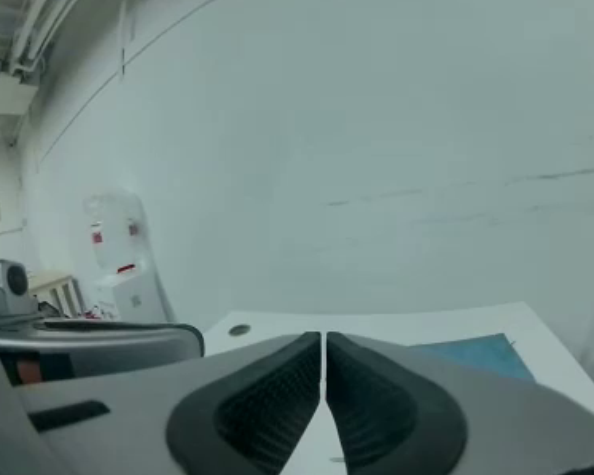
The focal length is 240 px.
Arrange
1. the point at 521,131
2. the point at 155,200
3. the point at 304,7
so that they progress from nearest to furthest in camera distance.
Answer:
1. the point at 521,131
2. the point at 304,7
3. the point at 155,200

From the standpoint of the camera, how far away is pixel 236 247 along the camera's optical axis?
1051mm

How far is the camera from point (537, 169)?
1.720 feet

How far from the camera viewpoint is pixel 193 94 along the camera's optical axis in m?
0.978

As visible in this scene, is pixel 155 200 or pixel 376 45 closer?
pixel 376 45

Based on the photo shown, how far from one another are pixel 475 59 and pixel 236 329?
1.135 metres

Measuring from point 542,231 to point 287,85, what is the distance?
1035 mm

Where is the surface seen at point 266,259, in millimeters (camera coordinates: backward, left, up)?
(-994, 124, -89)

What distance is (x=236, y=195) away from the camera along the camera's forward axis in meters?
0.992

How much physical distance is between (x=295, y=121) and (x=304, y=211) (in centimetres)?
33.1

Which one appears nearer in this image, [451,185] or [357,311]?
[451,185]

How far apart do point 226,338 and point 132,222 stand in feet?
3.421

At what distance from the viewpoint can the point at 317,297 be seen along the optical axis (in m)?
0.931

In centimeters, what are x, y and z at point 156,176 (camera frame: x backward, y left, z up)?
(-118.9, 75.7, 31.3)

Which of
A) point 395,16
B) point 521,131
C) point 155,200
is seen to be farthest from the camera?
point 155,200

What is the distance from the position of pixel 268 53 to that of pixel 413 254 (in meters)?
0.934

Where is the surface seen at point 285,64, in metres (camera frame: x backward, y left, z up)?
(-0.777, 0.055, 0.646)

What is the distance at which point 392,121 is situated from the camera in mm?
684

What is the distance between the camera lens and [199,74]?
94.1 centimetres

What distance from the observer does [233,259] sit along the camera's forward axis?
1071mm

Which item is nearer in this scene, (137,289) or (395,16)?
(395,16)

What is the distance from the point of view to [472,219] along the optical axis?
650mm

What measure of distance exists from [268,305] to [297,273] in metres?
0.217
